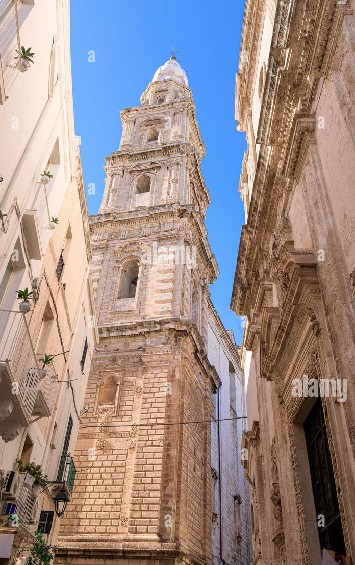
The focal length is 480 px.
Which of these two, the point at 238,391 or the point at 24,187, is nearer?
the point at 24,187

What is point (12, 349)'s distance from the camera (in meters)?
7.99

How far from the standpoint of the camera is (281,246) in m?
10.7

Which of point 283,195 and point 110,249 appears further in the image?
point 110,249

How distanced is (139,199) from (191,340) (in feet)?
36.2

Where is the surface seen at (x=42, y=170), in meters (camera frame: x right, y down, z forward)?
(-3.03, -2.51, 10.74)

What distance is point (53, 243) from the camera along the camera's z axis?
39.6 ft

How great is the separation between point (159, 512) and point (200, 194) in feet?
72.4

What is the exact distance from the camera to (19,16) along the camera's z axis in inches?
345

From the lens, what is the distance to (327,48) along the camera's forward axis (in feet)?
26.4

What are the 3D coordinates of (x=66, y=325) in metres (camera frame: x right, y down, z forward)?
(-3.21, 1.25, 13.84)

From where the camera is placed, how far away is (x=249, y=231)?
46.2ft

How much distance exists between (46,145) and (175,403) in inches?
516

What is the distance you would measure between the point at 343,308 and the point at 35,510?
799 cm

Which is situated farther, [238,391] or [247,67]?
[238,391]

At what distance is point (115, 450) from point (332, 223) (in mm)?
15414

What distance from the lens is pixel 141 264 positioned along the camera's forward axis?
2590 cm

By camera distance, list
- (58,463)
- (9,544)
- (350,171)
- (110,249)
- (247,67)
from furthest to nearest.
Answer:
(110,249)
(247,67)
(58,463)
(9,544)
(350,171)

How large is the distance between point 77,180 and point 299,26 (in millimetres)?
8066

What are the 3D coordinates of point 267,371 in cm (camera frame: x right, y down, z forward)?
(210, 208, 1129)

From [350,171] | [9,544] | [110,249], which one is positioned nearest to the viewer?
[350,171]

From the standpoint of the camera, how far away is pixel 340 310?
6.76 meters

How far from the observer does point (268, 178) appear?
12098 mm
